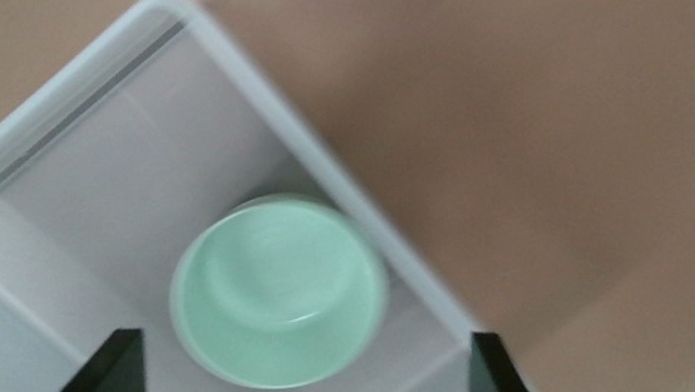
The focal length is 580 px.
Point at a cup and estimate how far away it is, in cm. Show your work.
Pixel: (279, 291)
Endpoints: (219, 222), (337, 372)
Size in pixels = √((337 - 219)² + (372 - 222)²) = 191 px
Real size ≈ 12.0 cm
Depth = focal length × real size / size in pixels = 580 × 12.0 / 191 = 36.4 cm
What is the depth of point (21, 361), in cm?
36.9
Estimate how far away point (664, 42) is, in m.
0.370
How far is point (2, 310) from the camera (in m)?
0.365
